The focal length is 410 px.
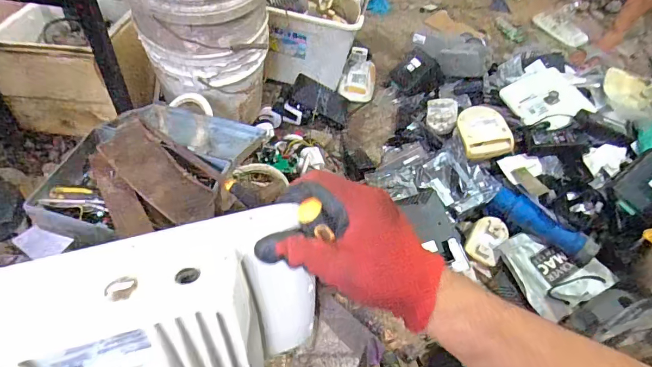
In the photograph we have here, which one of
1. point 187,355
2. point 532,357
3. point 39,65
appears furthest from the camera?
point 39,65

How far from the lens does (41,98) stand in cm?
99.8

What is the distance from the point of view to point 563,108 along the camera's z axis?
3.430 feet

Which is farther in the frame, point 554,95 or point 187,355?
point 554,95

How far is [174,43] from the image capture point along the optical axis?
84.2 cm

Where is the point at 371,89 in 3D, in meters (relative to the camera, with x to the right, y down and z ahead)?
(0.149, -0.310, 1.343)

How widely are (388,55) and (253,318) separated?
1.365 metres

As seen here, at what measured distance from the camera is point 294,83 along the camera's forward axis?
1.259 m

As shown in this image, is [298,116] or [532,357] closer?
[532,357]

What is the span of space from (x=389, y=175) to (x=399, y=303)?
2.547 ft

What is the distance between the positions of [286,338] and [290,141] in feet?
2.183

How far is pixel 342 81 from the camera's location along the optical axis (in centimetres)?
132.9

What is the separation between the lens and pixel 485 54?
49.96 inches

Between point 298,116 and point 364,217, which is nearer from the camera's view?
point 364,217

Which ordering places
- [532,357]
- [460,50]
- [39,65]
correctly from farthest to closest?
[460,50] > [39,65] > [532,357]

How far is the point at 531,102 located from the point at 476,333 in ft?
3.173

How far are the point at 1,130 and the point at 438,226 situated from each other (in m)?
1.126

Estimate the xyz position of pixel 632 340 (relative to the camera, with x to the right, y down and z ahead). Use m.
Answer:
(0.647, 0.331, 0.862)

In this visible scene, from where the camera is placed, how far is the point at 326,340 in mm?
492

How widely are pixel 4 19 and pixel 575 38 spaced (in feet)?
6.170

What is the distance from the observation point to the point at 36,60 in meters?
0.921

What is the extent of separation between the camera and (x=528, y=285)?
0.899 meters

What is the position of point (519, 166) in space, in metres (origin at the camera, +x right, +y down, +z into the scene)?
(0.469, -0.040, 0.990)
